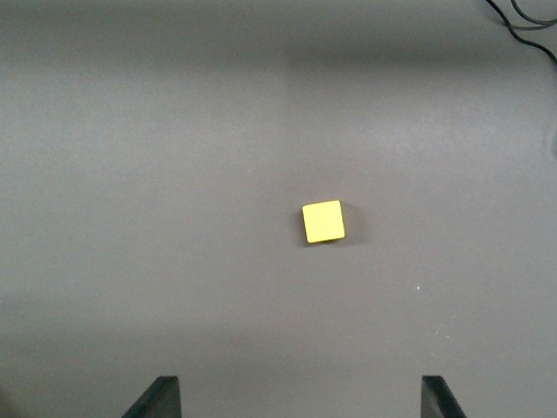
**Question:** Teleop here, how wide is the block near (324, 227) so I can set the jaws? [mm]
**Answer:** 50

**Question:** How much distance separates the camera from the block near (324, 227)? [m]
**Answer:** 0.550

